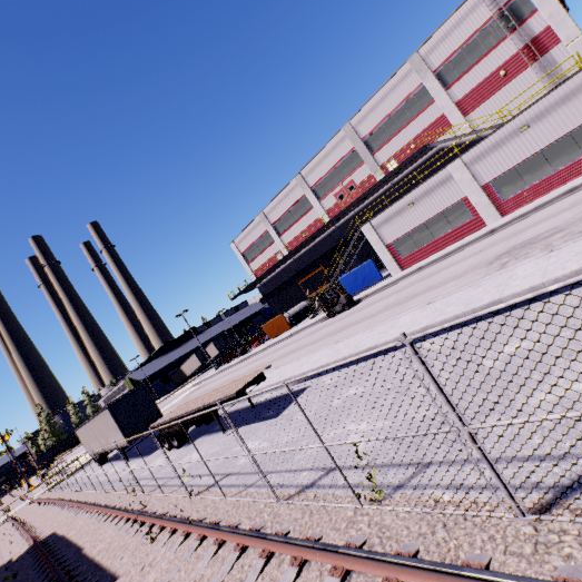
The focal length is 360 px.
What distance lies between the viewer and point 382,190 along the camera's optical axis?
37005 mm

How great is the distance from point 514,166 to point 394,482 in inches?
956

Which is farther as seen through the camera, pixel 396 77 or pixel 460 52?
pixel 396 77

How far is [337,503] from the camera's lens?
5.66 meters

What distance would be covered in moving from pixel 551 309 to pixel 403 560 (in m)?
7.34

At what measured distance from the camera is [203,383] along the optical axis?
157 feet

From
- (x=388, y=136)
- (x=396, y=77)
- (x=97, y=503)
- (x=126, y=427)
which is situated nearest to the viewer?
(x=97, y=503)

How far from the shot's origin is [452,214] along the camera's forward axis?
26612 millimetres

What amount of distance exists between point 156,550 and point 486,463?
734 cm

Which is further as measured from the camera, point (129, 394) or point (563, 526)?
point (129, 394)

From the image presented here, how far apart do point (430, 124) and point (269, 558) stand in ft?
116

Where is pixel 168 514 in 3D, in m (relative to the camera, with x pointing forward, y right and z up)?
(9.06, -3.18, -5.76)

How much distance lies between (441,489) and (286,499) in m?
3.06

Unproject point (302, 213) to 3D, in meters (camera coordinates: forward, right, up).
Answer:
(43.91, 1.21, 9.63)

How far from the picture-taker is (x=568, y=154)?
21828 millimetres

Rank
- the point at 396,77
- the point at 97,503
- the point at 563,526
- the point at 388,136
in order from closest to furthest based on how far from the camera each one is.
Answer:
the point at 563,526, the point at 97,503, the point at 396,77, the point at 388,136

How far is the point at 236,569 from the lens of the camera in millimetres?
5429

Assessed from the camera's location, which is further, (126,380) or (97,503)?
(126,380)

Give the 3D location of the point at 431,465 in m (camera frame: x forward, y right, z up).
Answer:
(5.34, 2.00, -2.51)

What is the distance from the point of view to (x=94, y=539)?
1076cm

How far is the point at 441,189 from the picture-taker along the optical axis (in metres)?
26.3

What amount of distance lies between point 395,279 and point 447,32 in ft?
67.3

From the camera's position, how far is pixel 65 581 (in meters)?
8.17
